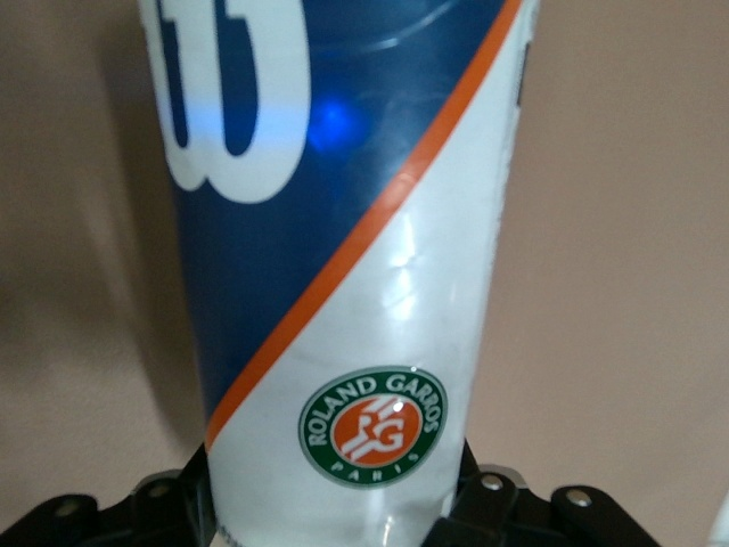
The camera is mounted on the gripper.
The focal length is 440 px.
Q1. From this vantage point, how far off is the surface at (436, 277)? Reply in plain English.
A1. From the viewpoint of this photo, the surface at (436, 277) is 3.0 inches away.

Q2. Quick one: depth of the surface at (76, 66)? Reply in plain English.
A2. From the look of it, the surface at (76, 66) is 5.0 inches from the camera.

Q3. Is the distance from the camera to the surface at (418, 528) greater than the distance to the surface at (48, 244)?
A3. No.

